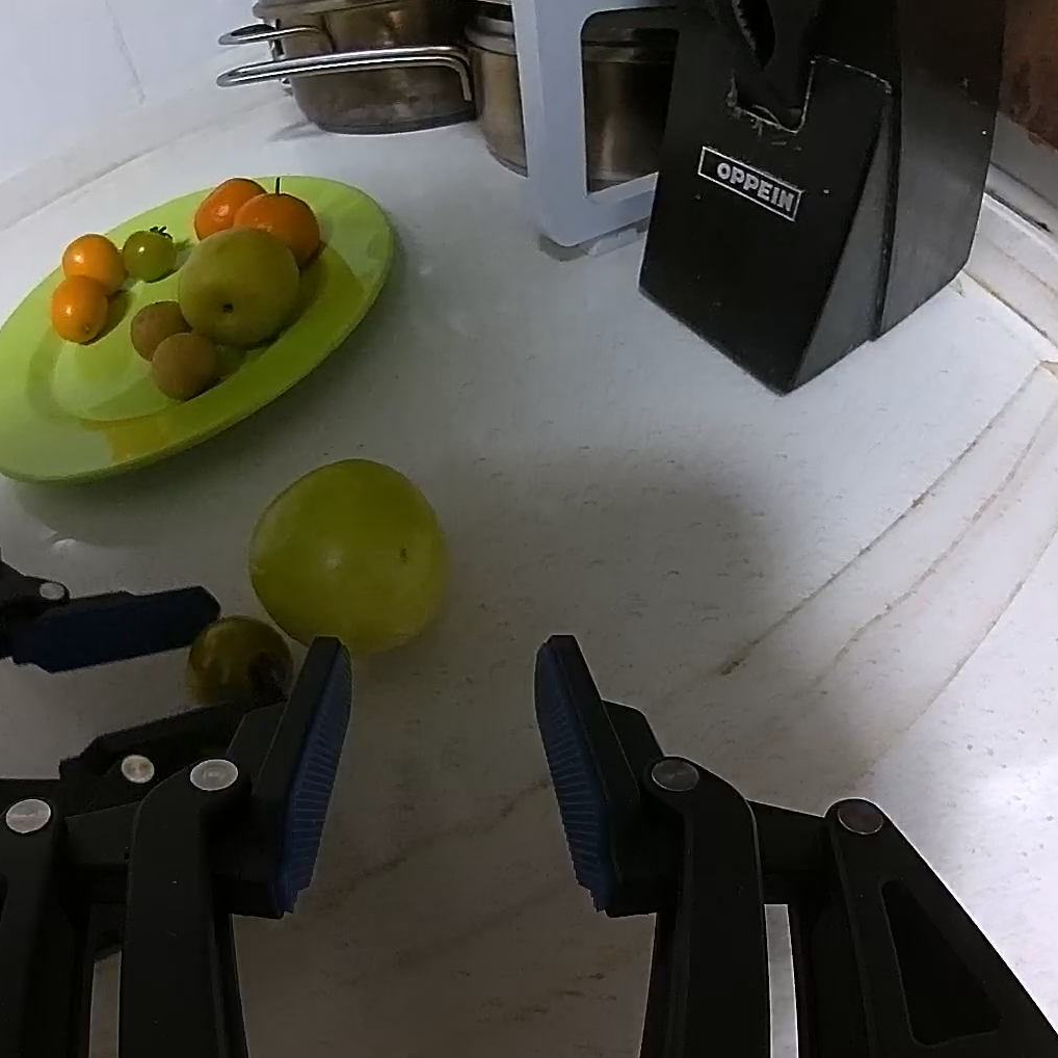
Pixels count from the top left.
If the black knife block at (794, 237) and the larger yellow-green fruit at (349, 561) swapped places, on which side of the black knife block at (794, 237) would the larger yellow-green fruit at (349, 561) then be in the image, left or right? right
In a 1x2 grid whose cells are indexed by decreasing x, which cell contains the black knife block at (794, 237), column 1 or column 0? column 0
